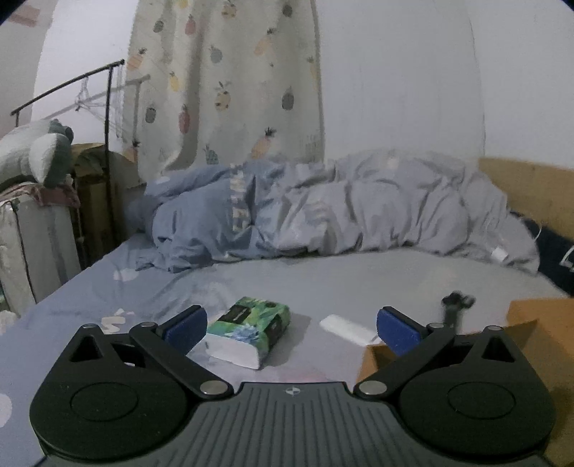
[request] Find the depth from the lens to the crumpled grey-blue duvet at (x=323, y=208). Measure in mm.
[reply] It's 800 mm away.
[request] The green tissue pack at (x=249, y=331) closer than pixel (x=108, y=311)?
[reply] yes
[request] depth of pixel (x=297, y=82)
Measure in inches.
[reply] About 43.7 in from the camera.
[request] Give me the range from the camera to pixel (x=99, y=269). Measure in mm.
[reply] Looks like 660 mm.
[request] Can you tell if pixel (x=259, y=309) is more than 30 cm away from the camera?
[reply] yes
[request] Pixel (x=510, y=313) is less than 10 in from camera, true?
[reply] no
